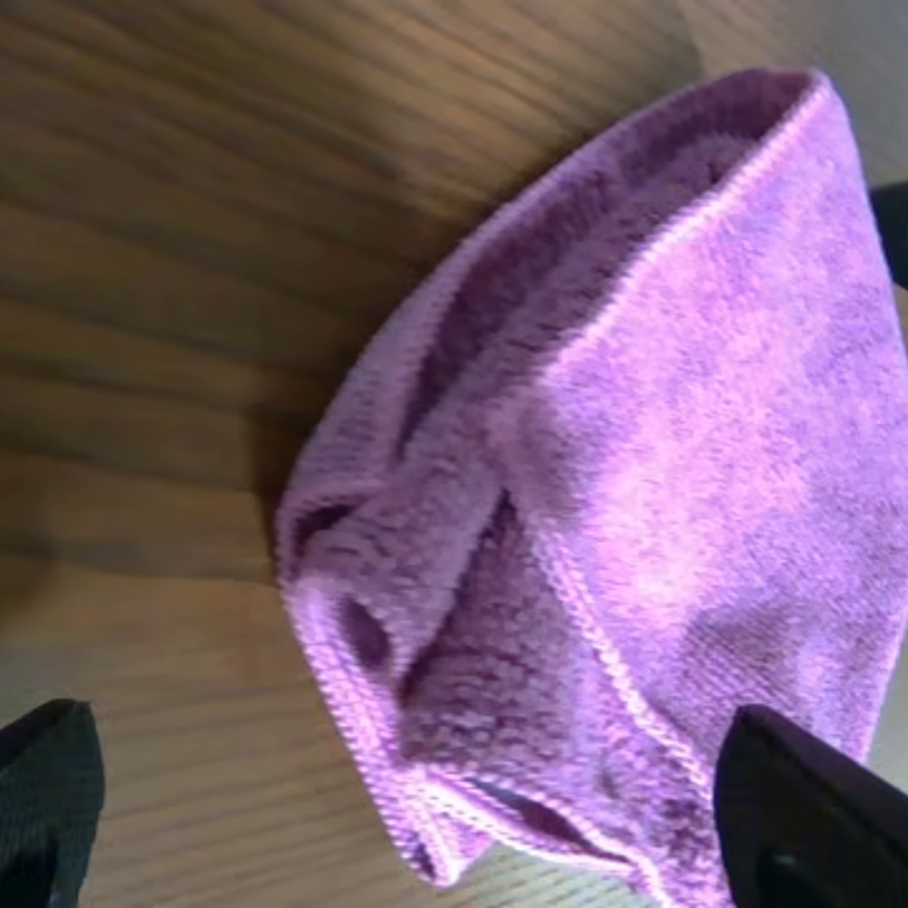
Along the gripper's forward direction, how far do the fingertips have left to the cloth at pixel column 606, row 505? ~4.3 centimeters
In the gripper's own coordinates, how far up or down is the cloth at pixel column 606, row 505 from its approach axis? up by 0.8 centimeters
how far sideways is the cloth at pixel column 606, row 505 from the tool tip right by 3.3 centimeters
